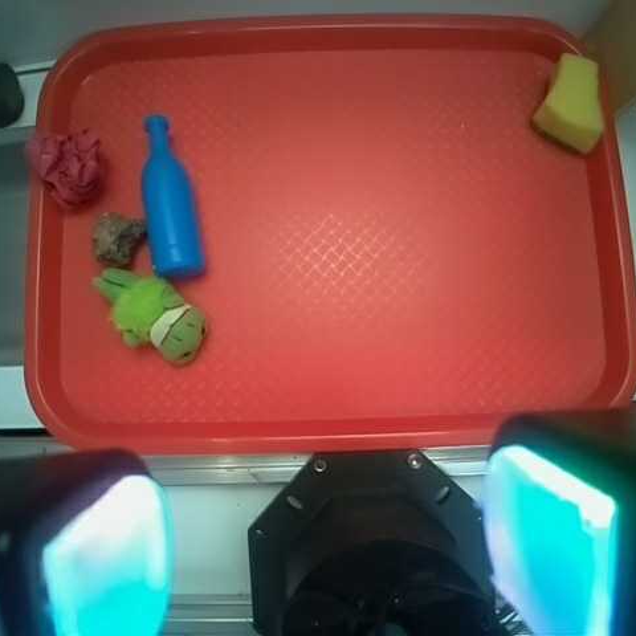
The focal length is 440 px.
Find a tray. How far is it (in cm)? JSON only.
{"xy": [367, 237], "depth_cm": 30.2}
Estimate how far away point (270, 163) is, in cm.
30.5
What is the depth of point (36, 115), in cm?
31.5
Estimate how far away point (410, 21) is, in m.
0.31
